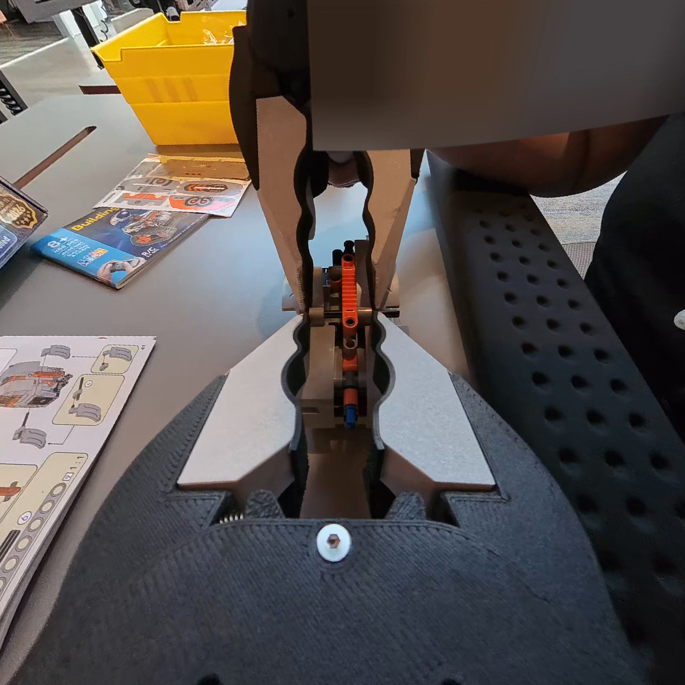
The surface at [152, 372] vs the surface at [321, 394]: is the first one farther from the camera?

yes

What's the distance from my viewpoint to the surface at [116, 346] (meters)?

Estimated at 0.219 m.

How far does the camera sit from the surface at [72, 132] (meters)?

The surface at [72, 132] sits about 0.455 m away.

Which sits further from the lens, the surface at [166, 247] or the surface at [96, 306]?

Farther: the surface at [166, 247]

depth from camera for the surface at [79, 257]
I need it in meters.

Somewhere near 0.272 m.

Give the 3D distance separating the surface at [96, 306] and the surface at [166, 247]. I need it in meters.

The distance is about 0.083 m.

